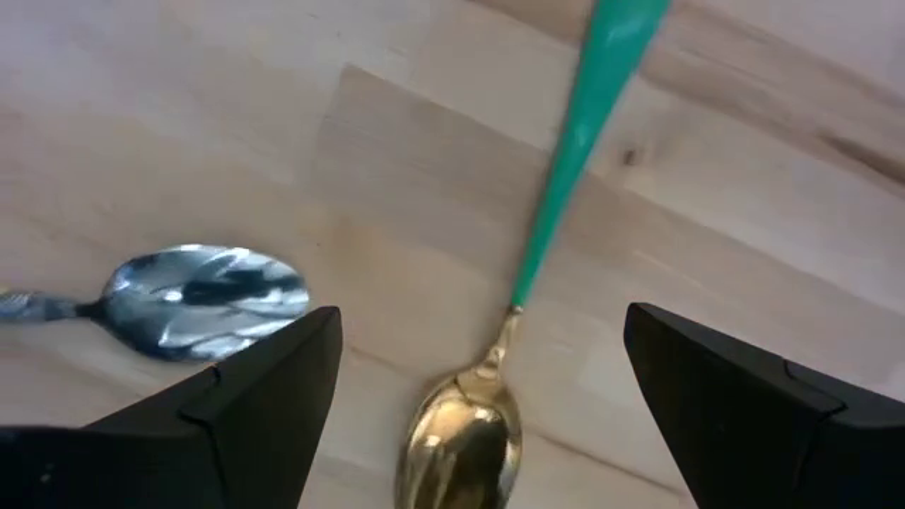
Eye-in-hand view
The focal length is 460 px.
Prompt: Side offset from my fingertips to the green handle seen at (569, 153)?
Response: Right: 2.7 centimeters

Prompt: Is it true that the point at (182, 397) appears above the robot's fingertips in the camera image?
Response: No

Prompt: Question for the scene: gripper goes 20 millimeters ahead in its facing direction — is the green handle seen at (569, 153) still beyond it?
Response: Yes

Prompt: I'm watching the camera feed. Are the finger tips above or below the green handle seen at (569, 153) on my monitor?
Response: Below

